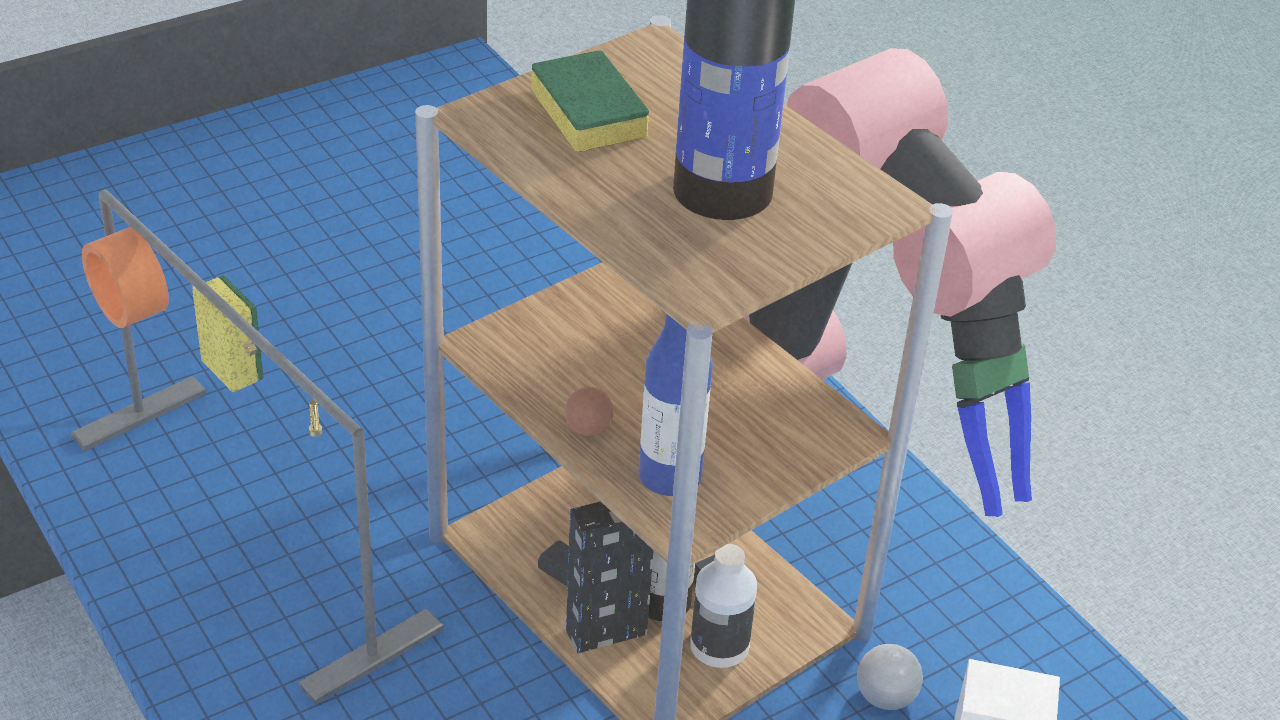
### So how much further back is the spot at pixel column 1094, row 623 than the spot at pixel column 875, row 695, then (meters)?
About 1.18 meters.

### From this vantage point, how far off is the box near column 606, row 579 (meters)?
About 1.95 meters.

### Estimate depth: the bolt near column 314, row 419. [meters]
About 1.84 meters.

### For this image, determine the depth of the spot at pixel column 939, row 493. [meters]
About 2.23 meters.

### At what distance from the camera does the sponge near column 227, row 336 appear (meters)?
About 1.94 meters.

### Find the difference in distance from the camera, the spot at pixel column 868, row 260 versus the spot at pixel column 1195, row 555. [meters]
About 0.57 meters.

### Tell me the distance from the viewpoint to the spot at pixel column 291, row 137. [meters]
About 2.70 meters.

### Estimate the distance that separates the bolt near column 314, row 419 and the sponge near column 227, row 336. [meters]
About 0.16 meters.

